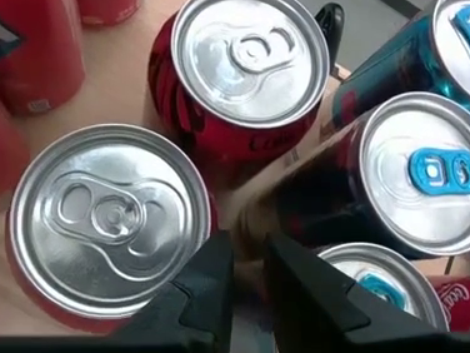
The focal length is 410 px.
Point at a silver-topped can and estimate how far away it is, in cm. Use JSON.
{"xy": [398, 187], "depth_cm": 12.0}
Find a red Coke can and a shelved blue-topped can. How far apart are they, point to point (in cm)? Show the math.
Red Coke can: pixel (239, 59), depth ≈ 12.8 cm
Shelved blue-topped can: pixel (469, 53), depth ≈ 13.6 cm
Gap in the image plane ≈ 7.9 cm
Depth gap = 13.6 − 12.8 = 0.8 cm
Distance = √(gap in the image plane² + depth gap²) = √(7.9² + 0.8²) = 7.9 cm
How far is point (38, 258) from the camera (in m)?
0.105
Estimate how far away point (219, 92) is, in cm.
12.5
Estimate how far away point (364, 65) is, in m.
0.183
